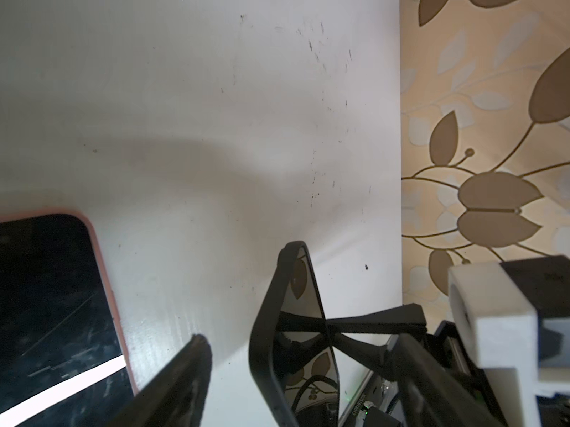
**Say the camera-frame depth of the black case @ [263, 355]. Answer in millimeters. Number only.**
93

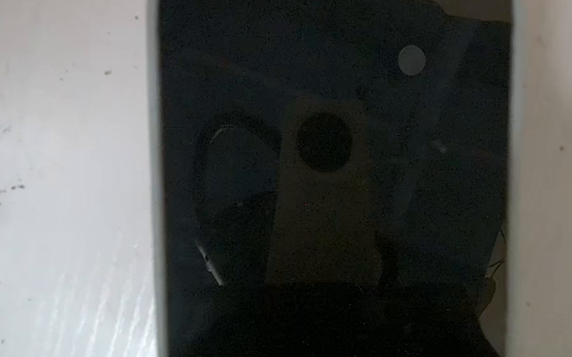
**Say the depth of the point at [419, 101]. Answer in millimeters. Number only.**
91

